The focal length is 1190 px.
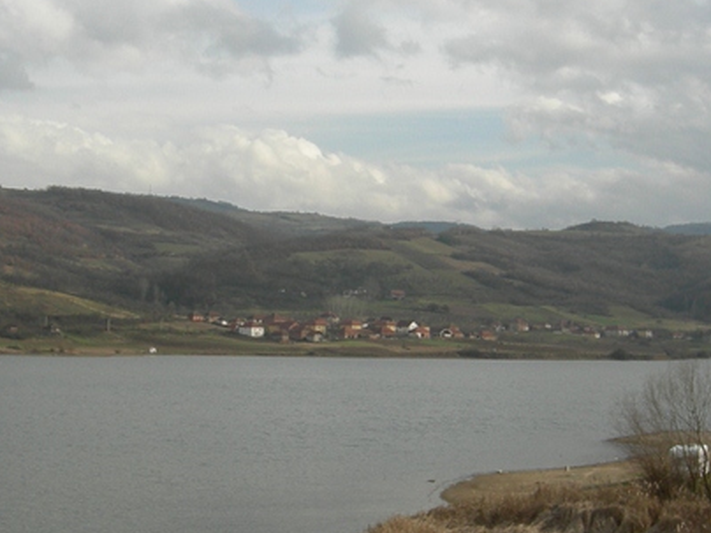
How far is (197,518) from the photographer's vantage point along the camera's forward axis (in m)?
35.7

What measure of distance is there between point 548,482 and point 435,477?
6.88 metres

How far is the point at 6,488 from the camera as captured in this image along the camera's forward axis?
4082 cm

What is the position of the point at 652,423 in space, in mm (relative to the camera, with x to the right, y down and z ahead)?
(9101, 4829, 37357)

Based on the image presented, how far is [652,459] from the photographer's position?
32.1 m

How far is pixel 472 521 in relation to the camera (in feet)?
107

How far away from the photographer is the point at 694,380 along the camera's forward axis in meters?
36.0

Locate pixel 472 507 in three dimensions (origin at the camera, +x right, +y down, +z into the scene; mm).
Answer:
(3268, 6788, 33841)

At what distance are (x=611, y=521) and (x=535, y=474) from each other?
17650mm

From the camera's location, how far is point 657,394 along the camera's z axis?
40.7m

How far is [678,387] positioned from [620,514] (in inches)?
459

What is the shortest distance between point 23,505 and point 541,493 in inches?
631

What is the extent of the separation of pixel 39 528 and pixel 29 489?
7.88 m

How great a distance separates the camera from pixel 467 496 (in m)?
39.1

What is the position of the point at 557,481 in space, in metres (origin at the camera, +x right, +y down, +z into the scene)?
(6.96, 7.46, 41.93)

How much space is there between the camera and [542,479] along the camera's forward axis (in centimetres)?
4380

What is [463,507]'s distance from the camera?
112 feet
